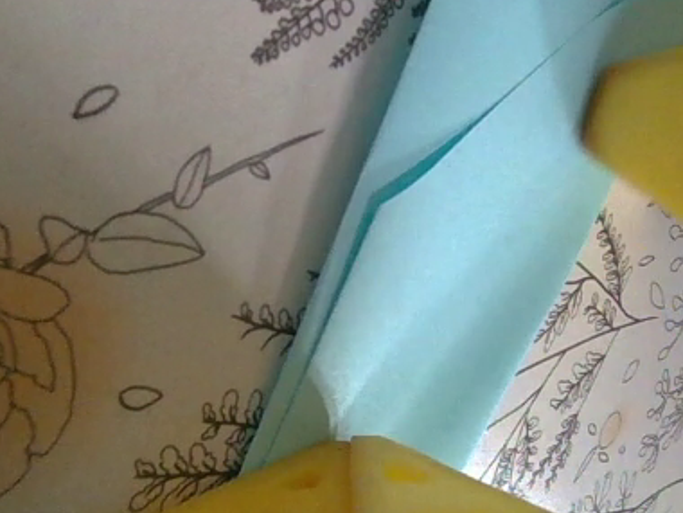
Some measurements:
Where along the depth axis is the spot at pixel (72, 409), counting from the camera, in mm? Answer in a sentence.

In this image, the depth of the spot at pixel (72, 409) is roughly 67 millimeters.

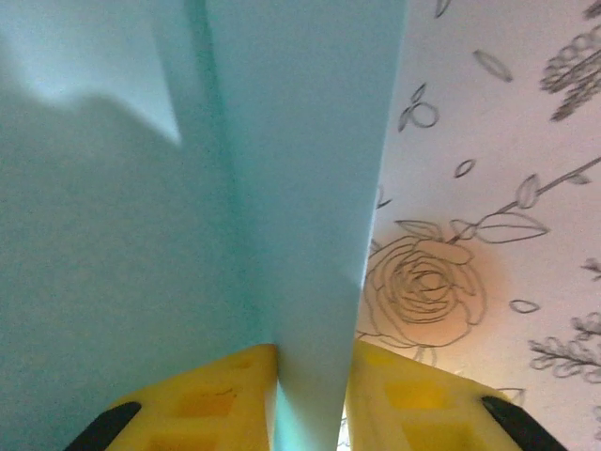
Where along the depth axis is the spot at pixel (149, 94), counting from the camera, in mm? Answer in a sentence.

In this image, the depth of the spot at pixel (149, 94) is roughly 83 millimeters.

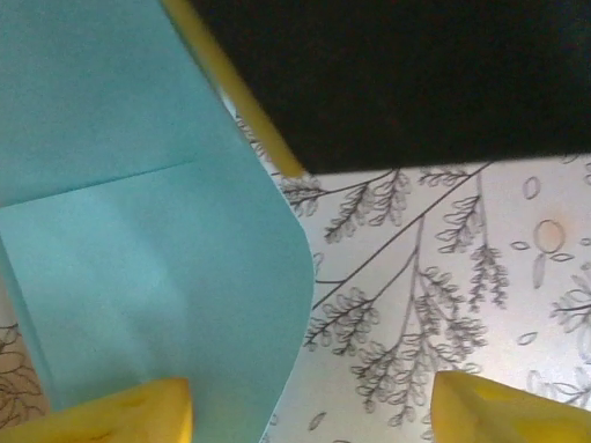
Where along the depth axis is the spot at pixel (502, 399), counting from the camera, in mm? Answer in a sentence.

In this image, the depth of the spot at pixel (502, 399) is roughly 76 millimeters.

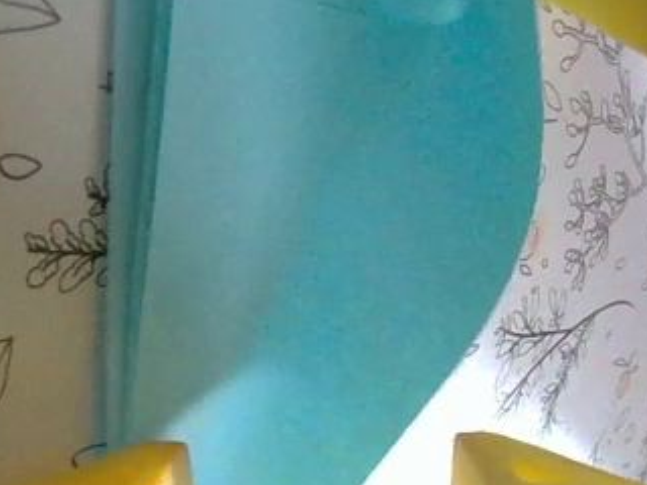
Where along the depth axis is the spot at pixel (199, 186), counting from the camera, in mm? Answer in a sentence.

In this image, the depth of the spot at pixel (199, 186) is roughly 92 millimeters.

